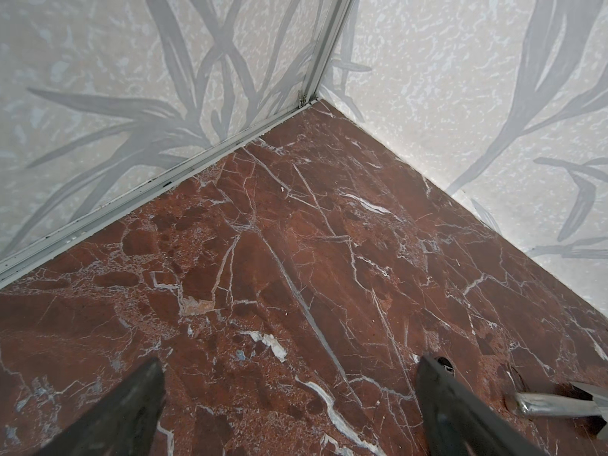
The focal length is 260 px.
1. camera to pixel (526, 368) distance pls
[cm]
38.9
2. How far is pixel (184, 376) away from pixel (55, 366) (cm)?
10.2
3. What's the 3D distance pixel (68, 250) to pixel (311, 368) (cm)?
27.6
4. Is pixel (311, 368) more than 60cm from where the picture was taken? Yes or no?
no
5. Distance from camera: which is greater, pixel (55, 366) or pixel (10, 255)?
pixel (10, 255)
